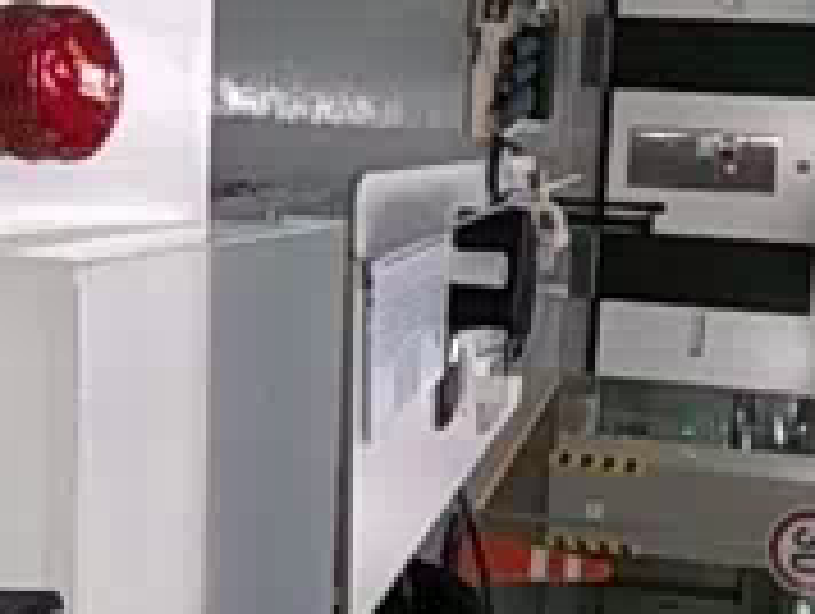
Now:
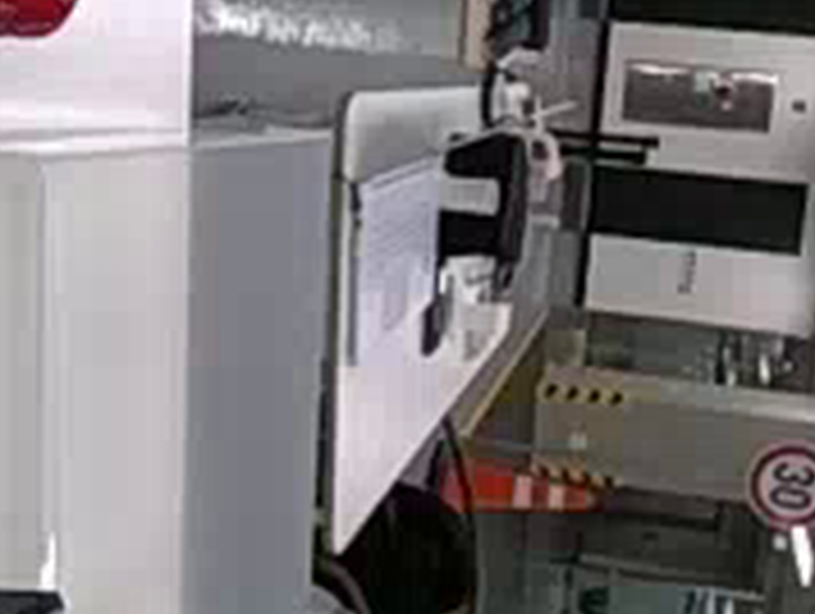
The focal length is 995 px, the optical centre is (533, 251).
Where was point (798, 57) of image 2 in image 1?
[800, 118]
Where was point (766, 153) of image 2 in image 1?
[772, 214]
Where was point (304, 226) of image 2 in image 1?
[320, 312]
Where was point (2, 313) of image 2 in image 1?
[38, 412]
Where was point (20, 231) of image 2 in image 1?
[55, 333]
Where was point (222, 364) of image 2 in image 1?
[241, 448]
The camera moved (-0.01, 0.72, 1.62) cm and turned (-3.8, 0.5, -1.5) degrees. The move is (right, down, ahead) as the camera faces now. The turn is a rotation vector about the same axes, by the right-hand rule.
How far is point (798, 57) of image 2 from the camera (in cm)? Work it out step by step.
Same point in image 1: (800, 118)
Lens distortion: small
With the camera's turn undone = (800, 118) rotated by (3.8, -0.5, 1.5) degrees = (798, 58)
Shift in y = 58 − 57 = 1 px, too small to triangulate
Estimated depth ≈ 746.6 cm
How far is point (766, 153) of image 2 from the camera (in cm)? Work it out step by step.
Same point in image 1: (772, 214)
Lens distortion: small
With the camera's turn undone = (772, 214) rotated by (3.8, -0.5, 1.5) degrees = (766, 154)
Shift in y = 154 − 153 = 1 px, too small to triangulate
Estimated depth ≈ 748.4 cm
